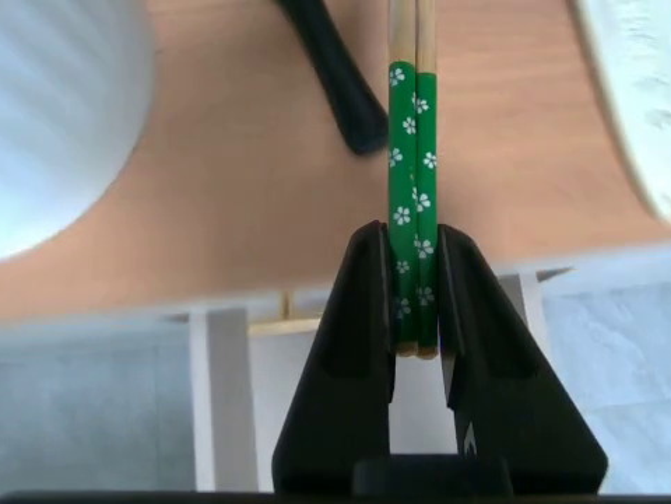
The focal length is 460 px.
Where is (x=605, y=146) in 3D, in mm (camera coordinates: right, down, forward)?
(128, -50, 204)

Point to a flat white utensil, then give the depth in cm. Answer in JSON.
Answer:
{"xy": [645, 97], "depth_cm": 20.3}

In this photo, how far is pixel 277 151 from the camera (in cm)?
22.7

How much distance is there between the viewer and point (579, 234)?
196 mm

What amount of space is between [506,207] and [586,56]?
9.1cm

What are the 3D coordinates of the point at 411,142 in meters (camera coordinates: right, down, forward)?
(0.024, -0.034, 0.139)

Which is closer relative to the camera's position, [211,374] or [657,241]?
[657,241]

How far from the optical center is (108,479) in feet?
3.243

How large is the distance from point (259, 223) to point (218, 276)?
3.1 centimetres

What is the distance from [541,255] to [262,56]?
0.172 metres

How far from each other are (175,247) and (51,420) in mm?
1015

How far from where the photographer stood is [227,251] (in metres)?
0.220

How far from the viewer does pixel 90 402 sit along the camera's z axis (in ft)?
3.299

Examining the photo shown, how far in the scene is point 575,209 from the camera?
0.653 ft

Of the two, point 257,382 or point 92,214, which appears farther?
point 257,382

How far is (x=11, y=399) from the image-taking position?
3.373 feet

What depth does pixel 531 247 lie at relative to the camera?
199mm
